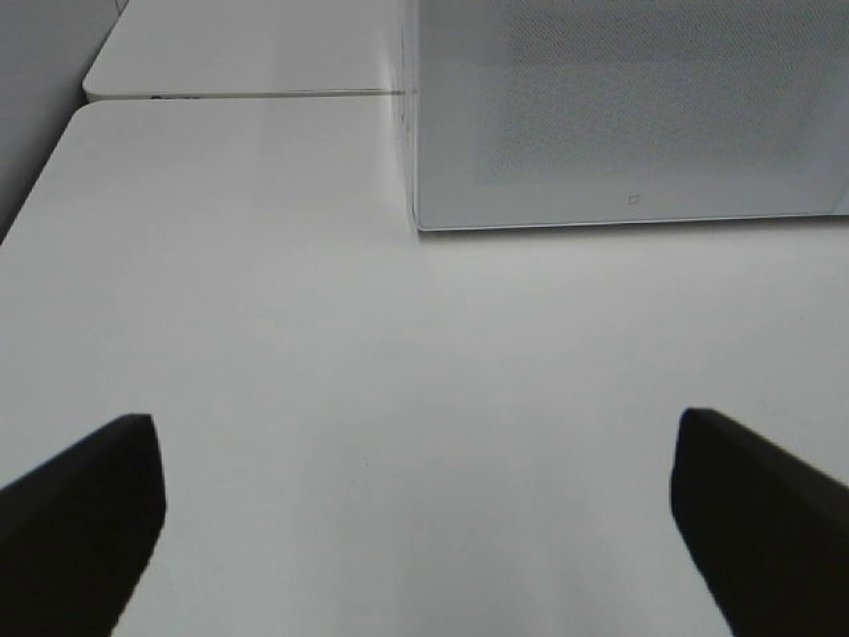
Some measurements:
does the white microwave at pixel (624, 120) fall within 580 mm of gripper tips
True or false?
True
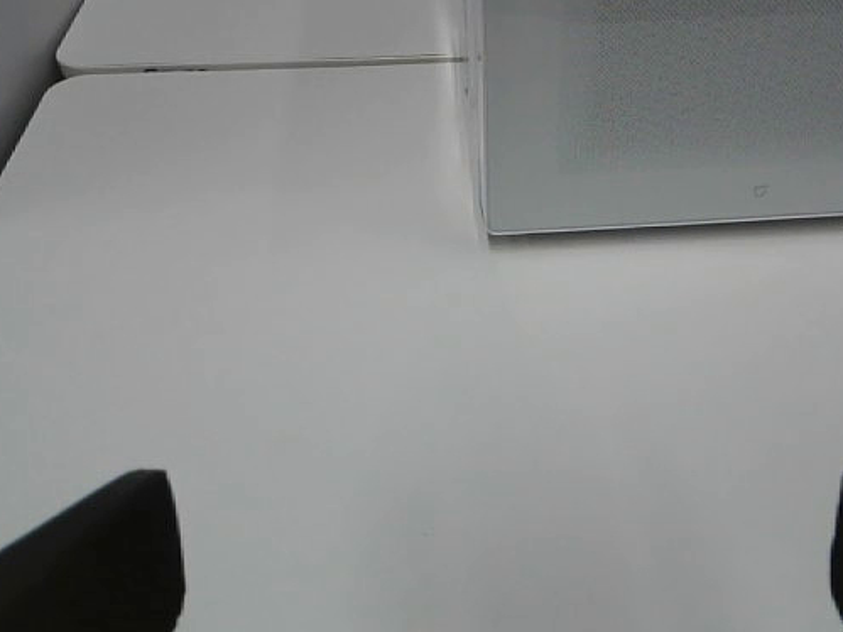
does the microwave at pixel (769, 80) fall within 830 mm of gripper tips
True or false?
True
